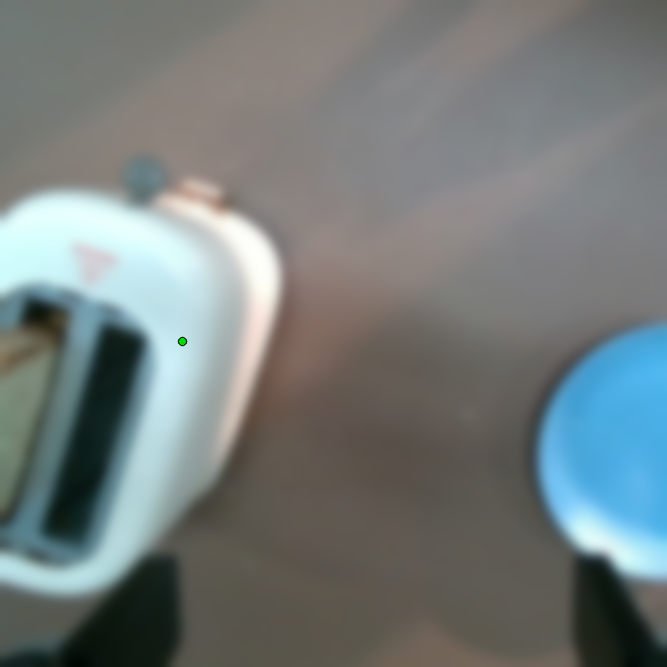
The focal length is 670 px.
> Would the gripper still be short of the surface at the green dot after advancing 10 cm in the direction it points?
Yes.
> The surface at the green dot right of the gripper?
No.
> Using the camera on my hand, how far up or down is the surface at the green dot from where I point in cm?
up by 3.2
